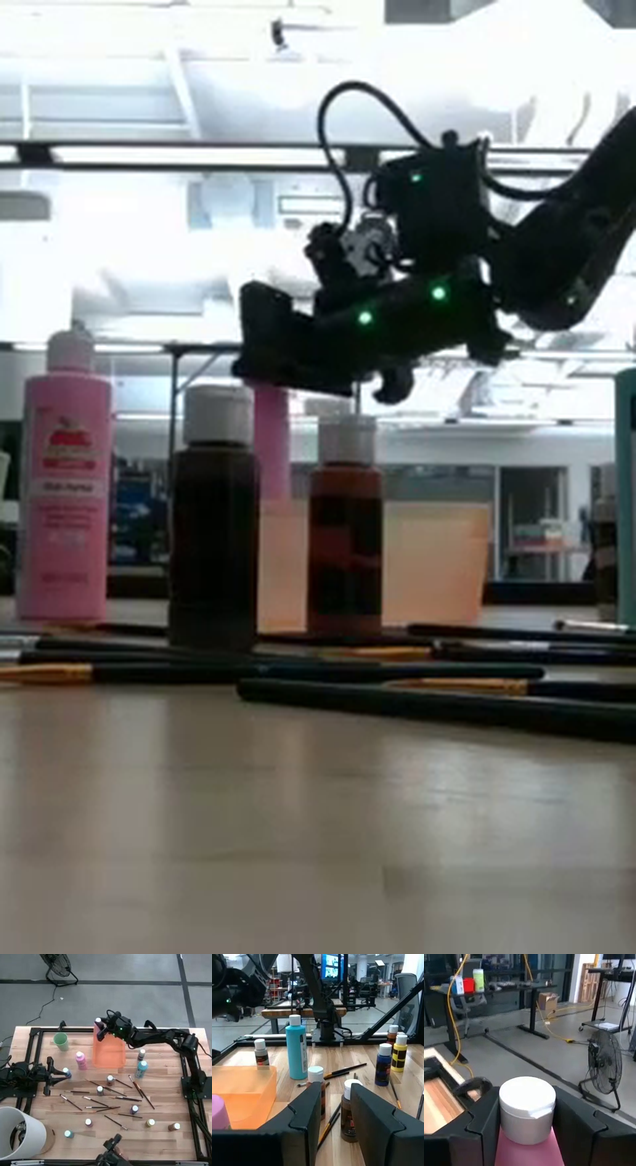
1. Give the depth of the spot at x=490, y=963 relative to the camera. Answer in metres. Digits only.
3.4
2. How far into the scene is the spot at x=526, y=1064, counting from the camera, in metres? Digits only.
2.2
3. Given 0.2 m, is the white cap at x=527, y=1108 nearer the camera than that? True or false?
true
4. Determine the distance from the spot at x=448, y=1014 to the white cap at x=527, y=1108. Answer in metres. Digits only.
2.3
